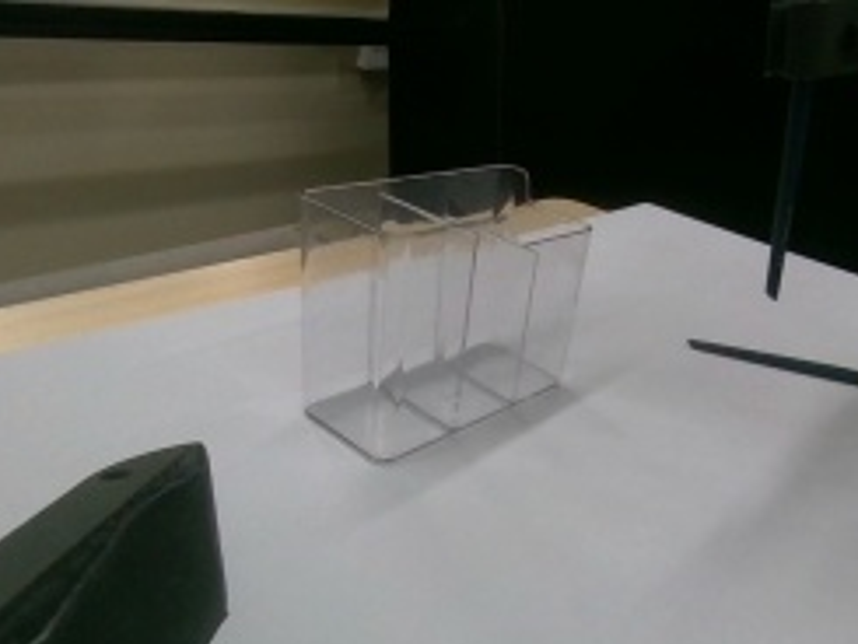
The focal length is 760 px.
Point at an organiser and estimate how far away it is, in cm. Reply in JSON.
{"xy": [446, 299], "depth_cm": 30.5}
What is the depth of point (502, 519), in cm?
30.2
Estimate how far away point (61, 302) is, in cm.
45.2
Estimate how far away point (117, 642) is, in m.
0.07
